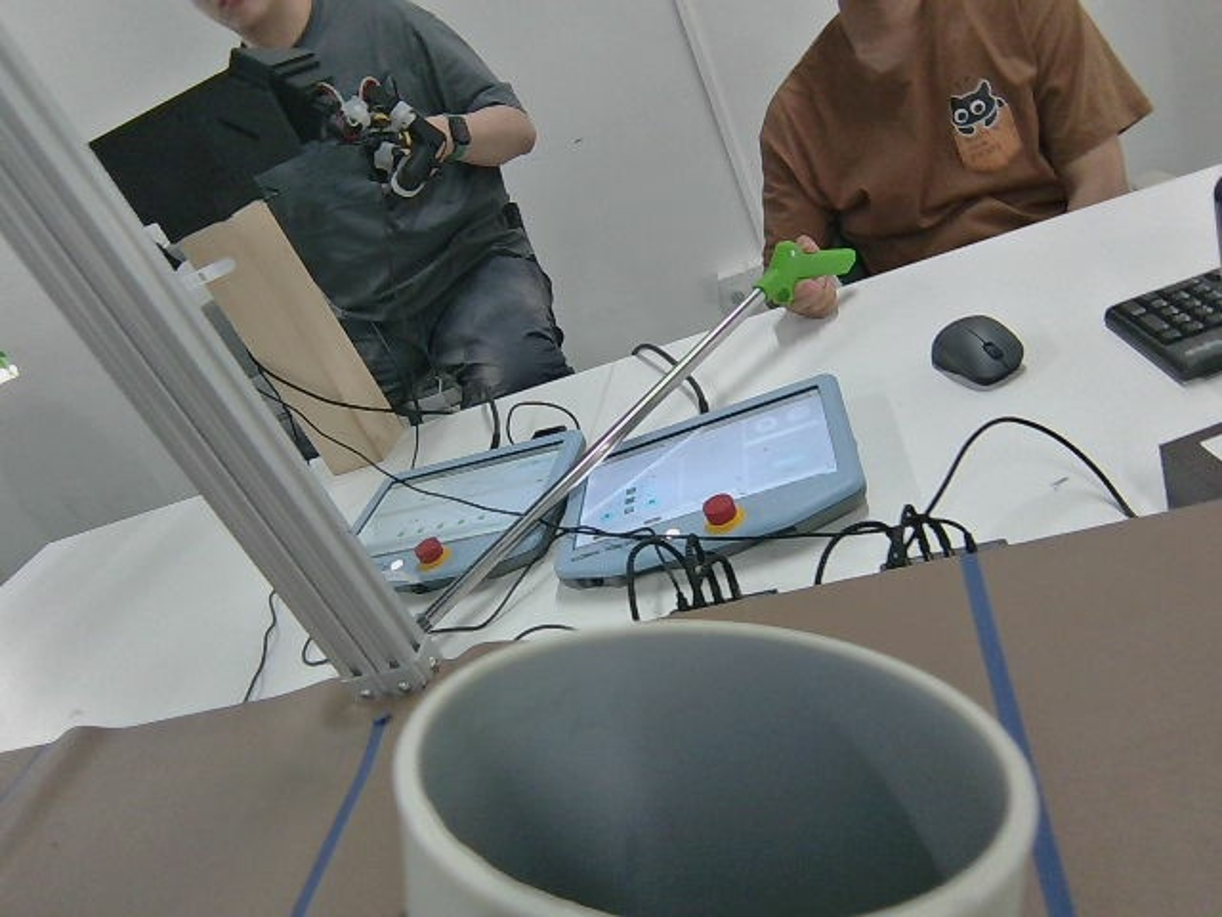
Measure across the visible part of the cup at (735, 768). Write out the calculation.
Actual span ≈ 8.5 cm
Endpoints: (396, 768), (1028, 768)
Span in pixels = 1028 - 396 = 632 px
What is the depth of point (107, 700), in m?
1.058
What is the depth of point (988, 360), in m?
0.844
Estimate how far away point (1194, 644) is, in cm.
41.8
